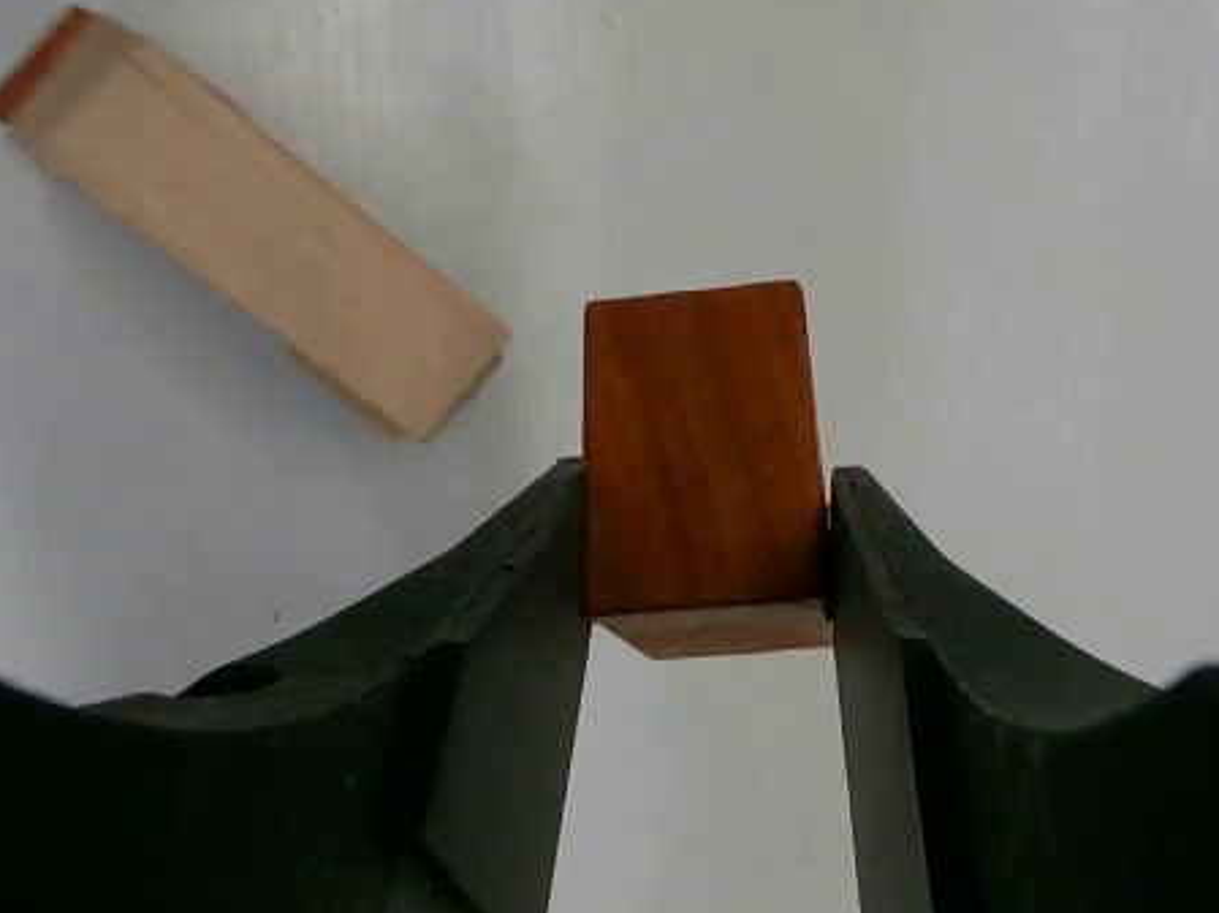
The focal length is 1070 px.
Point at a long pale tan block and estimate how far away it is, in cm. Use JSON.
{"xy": [99, 104], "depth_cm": 19.1}
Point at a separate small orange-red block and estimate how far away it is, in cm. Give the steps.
Location: (704, 438)
Endpoints: (588, 475), (821, 466)
Size in the image = √((821 − 588)² + (475 − 466)²) = 233 px
Actual size ≈ 2.9 cm
Depth = focal length × actual size / size in the image = 1070 × 2.9 / 233 = 13.3 cm
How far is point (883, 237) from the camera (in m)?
0.349
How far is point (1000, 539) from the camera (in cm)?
38.7
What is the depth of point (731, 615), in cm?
13.4
